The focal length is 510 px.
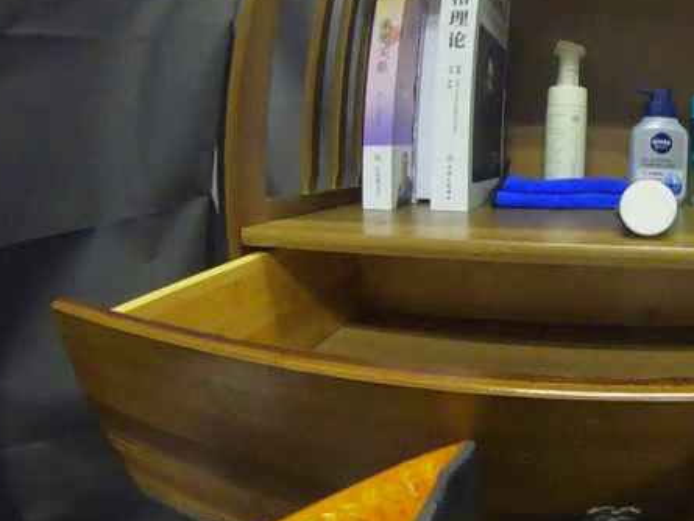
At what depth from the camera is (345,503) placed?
115mm

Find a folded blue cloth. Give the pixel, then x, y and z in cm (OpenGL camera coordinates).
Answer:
[557, 187], at (19.1, 7.8, -43.8)

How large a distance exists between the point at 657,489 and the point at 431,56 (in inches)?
17.42

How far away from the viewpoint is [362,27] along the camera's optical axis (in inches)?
19.16

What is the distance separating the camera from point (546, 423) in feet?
0.423

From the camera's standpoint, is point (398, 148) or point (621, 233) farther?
point (398, 148)

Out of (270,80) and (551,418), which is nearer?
(551,418)

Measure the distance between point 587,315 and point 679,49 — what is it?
405 millimetres

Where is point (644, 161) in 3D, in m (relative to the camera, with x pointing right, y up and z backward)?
(0.290, 0.117, -0.437)

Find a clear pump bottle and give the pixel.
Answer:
(658, 145)

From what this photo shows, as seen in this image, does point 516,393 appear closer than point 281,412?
Yes

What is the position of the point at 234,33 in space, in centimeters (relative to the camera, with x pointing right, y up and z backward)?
(-27.3, 47.1, -90.0)

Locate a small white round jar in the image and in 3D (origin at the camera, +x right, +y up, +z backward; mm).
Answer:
(647, 206), at (176, 38, -264)

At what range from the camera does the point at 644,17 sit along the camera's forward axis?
49.1 centimetres

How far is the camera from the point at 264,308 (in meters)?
0.384

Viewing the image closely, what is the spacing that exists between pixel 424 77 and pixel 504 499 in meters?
0.420

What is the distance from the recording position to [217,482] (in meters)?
0.205

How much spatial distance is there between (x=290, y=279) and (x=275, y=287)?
21 millimetres

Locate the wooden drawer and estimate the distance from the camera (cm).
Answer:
(256, 398), 17.7 cm

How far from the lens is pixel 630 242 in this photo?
0.269 metres

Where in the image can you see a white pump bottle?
(566, 114)

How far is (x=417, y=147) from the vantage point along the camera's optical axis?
18.67 inches
